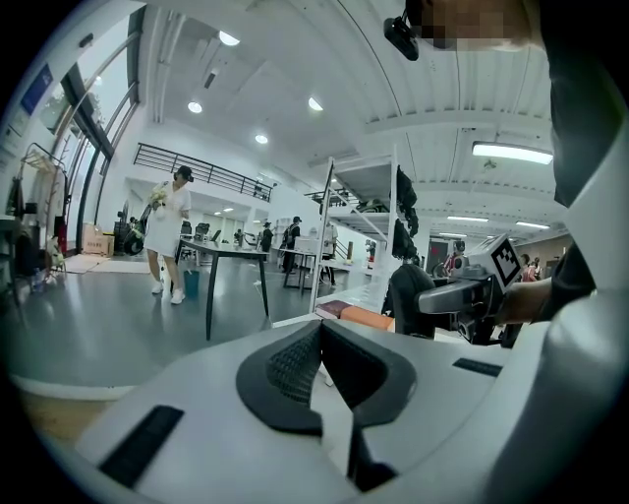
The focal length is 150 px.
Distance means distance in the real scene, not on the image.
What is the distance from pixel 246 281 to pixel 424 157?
13.645 feet

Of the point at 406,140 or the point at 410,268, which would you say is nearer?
the point at 410,268

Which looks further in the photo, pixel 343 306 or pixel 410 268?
pixel 343 306

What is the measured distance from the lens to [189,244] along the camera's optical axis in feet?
4.081

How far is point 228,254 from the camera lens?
115.1 centimetres

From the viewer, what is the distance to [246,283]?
269.8cm

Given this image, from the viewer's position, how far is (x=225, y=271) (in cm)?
322.2

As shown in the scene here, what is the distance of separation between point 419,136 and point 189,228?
5.893 meters

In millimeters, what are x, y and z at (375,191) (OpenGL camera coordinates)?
(689, 677, -1596)

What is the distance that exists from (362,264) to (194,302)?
1970 mm

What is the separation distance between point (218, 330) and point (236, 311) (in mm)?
439

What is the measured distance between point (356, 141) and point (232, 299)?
9.626 ft

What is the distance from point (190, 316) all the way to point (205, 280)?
1.404m

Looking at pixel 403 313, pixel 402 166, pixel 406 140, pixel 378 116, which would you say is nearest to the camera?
pixel 403 313

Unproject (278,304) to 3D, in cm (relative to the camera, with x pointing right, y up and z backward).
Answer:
(-54.7, -79.3, -201.8)

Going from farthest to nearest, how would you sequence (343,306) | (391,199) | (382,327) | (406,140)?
(406,140), (391,199), (343,306), (382,327)

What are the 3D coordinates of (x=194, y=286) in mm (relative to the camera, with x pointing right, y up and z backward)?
(-1654, -506, -1633)

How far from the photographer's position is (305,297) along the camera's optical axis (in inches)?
98.27

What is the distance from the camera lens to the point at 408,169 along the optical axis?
8.450 ft

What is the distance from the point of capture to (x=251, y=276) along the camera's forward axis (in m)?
3.303

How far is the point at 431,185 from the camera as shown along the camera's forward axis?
109.29 inches

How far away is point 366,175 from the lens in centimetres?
128.8

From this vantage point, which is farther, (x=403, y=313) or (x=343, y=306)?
(x=343, y=306)
